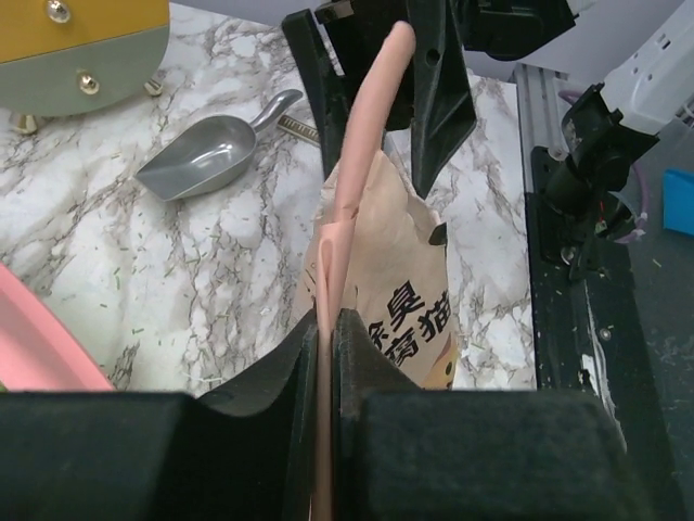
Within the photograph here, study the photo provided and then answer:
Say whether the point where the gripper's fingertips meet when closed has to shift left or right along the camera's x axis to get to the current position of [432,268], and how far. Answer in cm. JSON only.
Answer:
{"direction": "right", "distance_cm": 4.9}

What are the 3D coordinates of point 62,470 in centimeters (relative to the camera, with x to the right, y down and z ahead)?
(-2.0, 1.4, 3.0)

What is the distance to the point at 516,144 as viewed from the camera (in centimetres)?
61.0

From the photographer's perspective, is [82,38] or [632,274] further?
[632,274]

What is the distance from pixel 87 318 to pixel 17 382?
16.0 centimetres

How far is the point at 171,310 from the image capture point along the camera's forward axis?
1.317ft

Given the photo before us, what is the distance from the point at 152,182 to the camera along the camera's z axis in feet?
1.46

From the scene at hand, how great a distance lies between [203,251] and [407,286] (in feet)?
0.97

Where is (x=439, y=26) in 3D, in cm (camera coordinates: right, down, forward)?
(4.9, -13.2, 23.2)

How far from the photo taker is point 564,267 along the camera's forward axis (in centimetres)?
49.8

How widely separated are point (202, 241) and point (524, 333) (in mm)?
351

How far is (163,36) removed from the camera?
0.49 metres

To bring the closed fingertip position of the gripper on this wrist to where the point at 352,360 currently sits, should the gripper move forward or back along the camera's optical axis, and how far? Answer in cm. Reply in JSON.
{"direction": "back", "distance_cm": 5.4}

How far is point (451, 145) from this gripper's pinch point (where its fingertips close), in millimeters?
179

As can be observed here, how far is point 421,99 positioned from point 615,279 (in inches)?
15.17

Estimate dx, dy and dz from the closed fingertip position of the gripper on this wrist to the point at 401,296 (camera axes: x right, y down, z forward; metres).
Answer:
(0.032, -0.004, 0.059)

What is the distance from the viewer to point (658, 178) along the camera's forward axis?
1.977 ft

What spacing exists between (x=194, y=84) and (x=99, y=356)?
0.39 meters

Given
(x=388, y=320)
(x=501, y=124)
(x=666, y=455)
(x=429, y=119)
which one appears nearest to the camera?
(x=388, y=320)

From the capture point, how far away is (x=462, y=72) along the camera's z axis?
0.26m

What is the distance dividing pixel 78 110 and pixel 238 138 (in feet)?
0.61

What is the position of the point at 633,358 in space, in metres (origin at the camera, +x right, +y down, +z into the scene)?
(0.298, 0.097, 0.443)

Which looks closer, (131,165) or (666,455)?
(666,455)

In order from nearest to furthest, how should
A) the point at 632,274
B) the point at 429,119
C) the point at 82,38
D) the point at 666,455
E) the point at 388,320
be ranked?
the point at 388,320, the point at 429,119, the point at 666,455, the point at 82,38, the point at 632,274

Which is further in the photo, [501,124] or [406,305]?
[501,124]

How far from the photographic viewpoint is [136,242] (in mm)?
435

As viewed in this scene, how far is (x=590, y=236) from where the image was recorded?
20.18 inches
